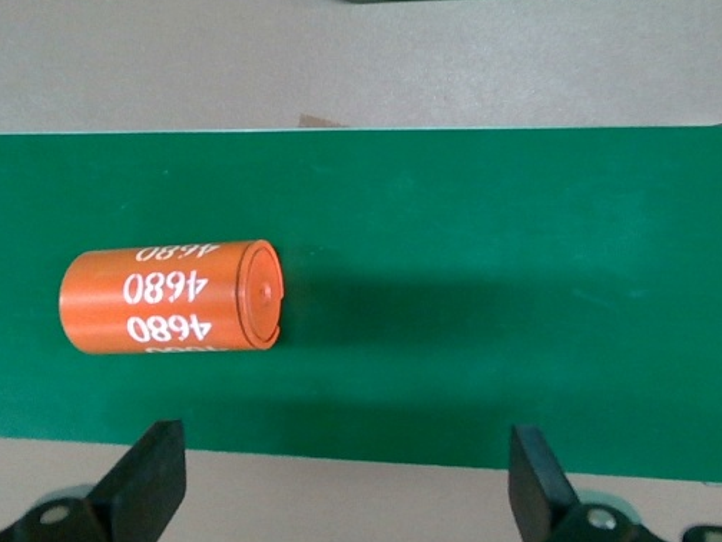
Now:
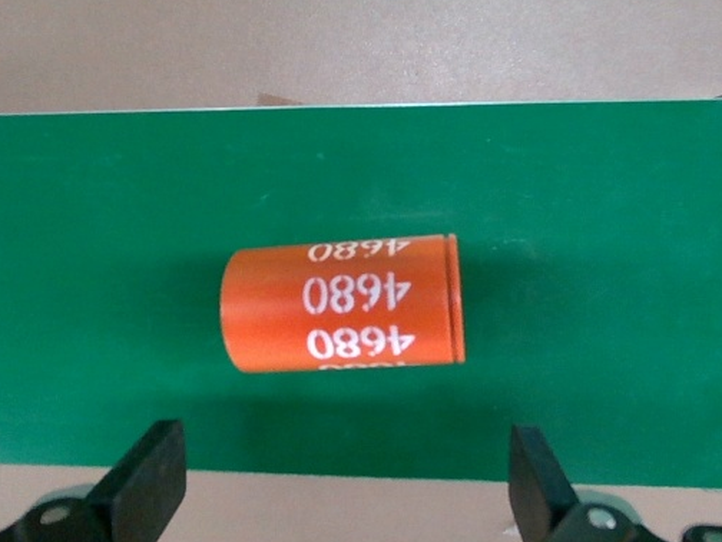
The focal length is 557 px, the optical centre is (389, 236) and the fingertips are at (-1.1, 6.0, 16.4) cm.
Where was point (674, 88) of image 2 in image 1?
[682, 114]
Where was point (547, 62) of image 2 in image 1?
[566, 89]
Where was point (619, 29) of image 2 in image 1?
[632, 60]
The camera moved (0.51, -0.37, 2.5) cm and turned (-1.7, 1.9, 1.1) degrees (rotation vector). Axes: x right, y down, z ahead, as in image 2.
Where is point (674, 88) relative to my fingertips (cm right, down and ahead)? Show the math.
In image 1: (682, 114)
Lens distortion: small, but the point shifts too little to triangulate reliably
Depth by eye ≈ 26.4 cm
Right of the camera ≈ 13.7 cm
Down from the camera ≈ -7.1 cm
From the fingertips = (right, down, depth) − fingertips = (13.7, -7.1, 26.4) − (-1.1, 6.0, 16.4) = (14.8, -13.1, 10.0) cm
Between the fingers? no
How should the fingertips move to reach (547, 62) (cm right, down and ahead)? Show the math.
In image 1: (566, 89)
Lens distortion: small
Corrected for the turn = (566, 89) rotated by (1.7, -1.9, -1.1) degrees = (544, 70)
Parallax in y = 70 − 62 = 8 px, too small to triangulate
Depth by eye ≈ 26.8 cm
Right of the camera = (x − centre x) × depth / focal length = (547 − 389) × 26.8 / 557 = 7.6 cm
Down from the camera = (y − centre y) × depth / focal length = (62 − 236) × 26.8 / 557 = -8.4 cm
From the fingertips = (right, down, depth) − fingertips = (7.6, -8.4, 26.8) − (-1.1, 6.0, 16.4) = (8.7, -14.4, 10.4) cm
Between the fingers? no
